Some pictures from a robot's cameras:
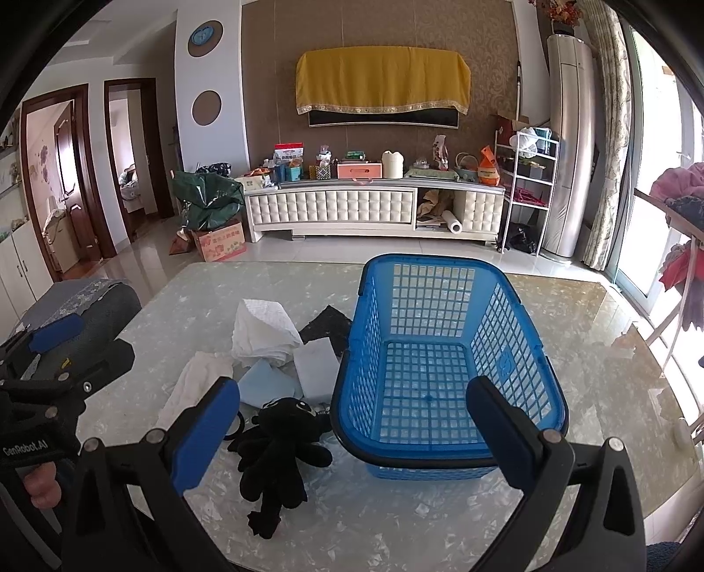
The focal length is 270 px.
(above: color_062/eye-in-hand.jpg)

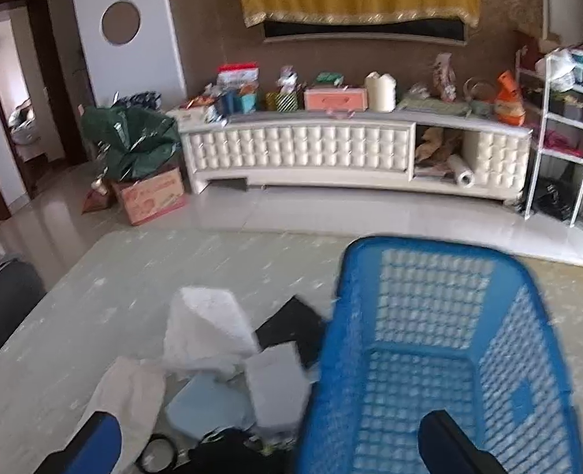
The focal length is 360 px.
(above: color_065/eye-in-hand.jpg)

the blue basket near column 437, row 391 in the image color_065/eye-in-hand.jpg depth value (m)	0.29
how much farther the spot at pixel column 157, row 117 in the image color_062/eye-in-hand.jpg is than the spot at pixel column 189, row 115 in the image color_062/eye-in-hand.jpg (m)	0.28
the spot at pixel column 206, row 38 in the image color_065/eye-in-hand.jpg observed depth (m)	1.71
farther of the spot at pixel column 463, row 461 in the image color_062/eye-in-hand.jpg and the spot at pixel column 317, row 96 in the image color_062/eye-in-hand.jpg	spot at pixel column 317, row 96 in the image color_062/eye-in-hand.jpg
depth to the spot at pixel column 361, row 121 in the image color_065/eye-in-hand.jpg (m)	1.48
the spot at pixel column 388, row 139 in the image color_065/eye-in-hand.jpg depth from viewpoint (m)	1.51
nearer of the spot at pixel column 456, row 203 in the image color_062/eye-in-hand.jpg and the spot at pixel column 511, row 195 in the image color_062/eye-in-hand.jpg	spot at pixel column 511, row 195 in the image color_062/eye-in-hand.jpg
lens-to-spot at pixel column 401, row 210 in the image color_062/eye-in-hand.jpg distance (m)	1.57
